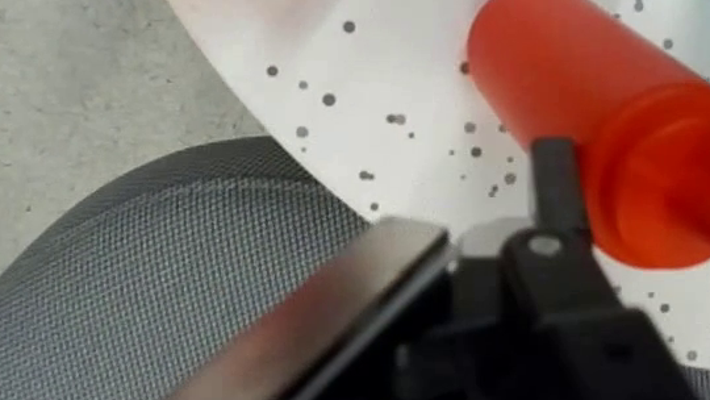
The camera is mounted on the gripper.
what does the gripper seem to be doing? reaching for or handling the red object
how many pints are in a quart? two pints
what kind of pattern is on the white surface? scattered grey dots
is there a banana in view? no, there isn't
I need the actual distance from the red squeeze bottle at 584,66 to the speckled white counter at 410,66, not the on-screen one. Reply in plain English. The distance is about 7.3 cm.
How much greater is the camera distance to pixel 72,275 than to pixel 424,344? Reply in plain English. Pixel 72,275 sits 26.3 cm further back.
